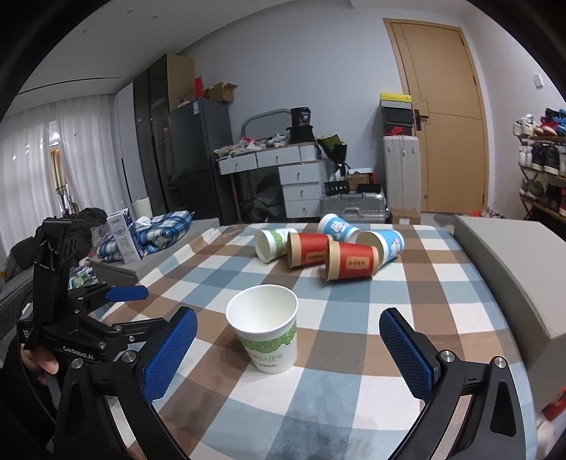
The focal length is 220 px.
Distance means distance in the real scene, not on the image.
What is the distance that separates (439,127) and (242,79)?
6.799 ft

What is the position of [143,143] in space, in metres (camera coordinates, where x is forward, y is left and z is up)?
(2.166, 1.909, 1.334)

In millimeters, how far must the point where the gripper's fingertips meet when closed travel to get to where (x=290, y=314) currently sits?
89

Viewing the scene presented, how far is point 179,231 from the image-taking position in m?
0.526

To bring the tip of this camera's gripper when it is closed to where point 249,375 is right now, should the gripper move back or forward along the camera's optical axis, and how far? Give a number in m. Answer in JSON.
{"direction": "forward", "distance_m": 0.078}

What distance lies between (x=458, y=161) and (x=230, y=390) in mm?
2320

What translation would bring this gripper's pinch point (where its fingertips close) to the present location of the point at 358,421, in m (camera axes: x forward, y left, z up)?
(0.012, -0.061, -0.120)

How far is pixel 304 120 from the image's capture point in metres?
1.533

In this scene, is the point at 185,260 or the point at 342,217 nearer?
the point at 185,260

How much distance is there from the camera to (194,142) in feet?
5.942

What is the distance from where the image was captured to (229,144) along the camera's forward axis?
83.60 inches

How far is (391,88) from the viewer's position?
4.750 feet

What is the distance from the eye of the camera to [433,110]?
1393 millimetres

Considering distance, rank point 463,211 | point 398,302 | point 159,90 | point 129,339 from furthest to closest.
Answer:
point 159,90 → point 463,211 → point 398,302 → point 129,339

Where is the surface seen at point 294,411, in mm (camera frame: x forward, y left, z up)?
(162, -5, -156)

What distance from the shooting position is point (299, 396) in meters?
0.178

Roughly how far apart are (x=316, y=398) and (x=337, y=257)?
0.205m

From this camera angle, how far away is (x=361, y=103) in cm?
162.1

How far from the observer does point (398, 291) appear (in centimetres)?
30.5

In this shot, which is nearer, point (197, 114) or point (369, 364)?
point (369, 364)

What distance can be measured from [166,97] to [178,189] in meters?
1.163

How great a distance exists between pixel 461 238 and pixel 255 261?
480 millimetres

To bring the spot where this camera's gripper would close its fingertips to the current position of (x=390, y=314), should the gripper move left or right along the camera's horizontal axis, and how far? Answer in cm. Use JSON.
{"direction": "right", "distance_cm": 5.0}

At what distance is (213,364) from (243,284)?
180 millimetres

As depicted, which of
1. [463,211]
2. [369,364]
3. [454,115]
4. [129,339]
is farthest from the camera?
[463,211]

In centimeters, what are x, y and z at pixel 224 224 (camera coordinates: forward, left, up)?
(208.4, 63.6, 20.8)

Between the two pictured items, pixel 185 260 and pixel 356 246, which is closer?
pixel 356 246
